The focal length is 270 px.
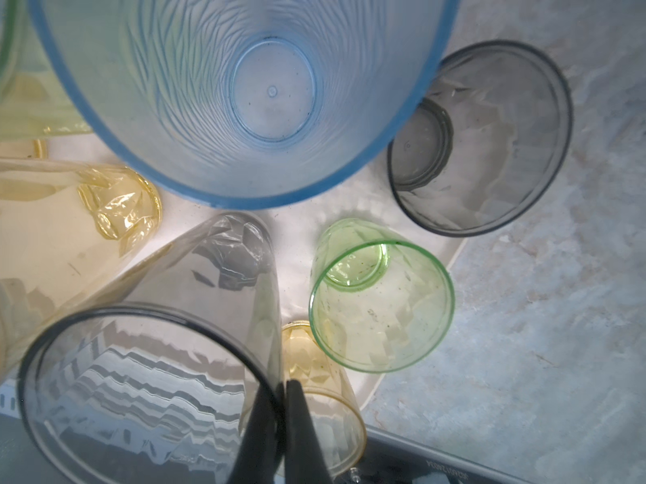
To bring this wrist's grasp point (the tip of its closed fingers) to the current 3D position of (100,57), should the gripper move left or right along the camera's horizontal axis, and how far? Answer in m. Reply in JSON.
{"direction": "left", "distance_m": 0.040}

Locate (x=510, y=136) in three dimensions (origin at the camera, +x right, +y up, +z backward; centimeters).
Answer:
(9.0, 4.9, -15.0)

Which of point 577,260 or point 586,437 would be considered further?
point 586,437

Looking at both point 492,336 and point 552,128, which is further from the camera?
point 492,336

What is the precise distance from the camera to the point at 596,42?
0.652 ft

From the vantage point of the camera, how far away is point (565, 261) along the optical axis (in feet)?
0.806

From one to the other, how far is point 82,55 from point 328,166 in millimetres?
61

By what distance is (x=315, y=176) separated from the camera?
66 mm

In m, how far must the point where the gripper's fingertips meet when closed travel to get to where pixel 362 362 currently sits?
0.078

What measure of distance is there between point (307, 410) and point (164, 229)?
179mm

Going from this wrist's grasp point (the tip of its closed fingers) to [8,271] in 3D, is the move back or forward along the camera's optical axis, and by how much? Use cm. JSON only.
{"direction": "back", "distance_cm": 2.2}

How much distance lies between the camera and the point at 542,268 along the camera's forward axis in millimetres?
246

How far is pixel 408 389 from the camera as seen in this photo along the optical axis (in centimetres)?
27.5

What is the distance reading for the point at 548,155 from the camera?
0.135 m

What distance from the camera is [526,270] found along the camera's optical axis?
24.5 cm

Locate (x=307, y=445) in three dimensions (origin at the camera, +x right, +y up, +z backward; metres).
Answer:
(-0.004, -0.046, -0.065)

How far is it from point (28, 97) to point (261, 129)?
0.137m

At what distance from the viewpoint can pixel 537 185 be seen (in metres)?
0.137

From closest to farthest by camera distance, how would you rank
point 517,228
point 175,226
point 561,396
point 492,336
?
1. point 175,226
2. point 517,228
3. point 492,336
4. point 561,396

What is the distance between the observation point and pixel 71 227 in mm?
107

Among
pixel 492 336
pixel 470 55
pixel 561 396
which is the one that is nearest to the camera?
pixel 470 55

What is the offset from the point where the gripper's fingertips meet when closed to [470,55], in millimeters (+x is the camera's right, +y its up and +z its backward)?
(71, 120, -24)

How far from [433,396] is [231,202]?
29.1cm

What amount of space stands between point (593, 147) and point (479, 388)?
203mm

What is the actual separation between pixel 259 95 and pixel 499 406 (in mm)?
336

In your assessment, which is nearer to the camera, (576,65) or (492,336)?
(576,65)

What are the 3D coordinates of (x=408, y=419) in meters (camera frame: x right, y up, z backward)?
(0.082, -0.165, -0.286)
